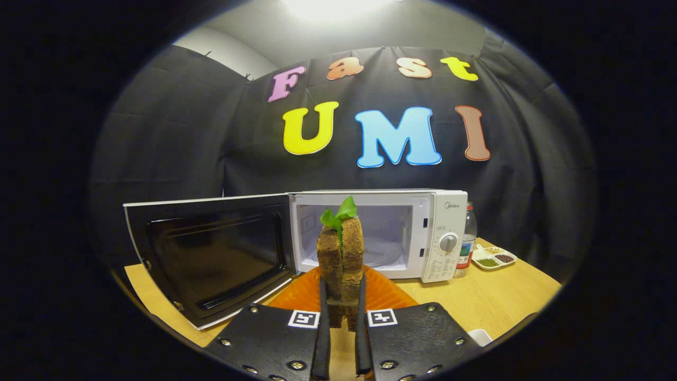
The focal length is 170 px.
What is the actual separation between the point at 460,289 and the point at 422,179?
0.48 metres

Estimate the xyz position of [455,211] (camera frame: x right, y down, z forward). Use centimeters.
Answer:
(21.0, 3.0, 27.6)

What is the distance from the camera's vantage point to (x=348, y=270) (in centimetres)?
10.6

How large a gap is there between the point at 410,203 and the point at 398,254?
0.18 meters

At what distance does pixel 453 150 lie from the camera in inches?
22.70

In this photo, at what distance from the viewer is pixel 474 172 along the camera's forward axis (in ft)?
1.86

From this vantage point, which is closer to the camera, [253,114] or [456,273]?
[456,273]

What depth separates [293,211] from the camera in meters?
0.35

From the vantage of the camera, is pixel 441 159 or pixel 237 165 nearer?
pixel 441 159

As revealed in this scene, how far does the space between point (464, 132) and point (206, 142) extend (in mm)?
1339

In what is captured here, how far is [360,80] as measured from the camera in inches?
27.21

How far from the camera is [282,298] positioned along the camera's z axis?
0.08 meters

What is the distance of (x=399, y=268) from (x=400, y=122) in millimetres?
618

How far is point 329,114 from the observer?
0.72 metres

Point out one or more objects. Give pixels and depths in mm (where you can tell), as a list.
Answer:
- glass turntable [381,256]
- clear bottle [467,241]
- microwave [439,211]: 283 mm
- orange plate [383,293]: 89 mm
- small white divided dish [493,258]
- desk [476,301]

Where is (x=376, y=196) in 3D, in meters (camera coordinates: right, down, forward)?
(0.063, -0.003, 0.320)

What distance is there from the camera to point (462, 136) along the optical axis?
1.837 feet

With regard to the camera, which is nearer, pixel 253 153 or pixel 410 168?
pixel 410 168
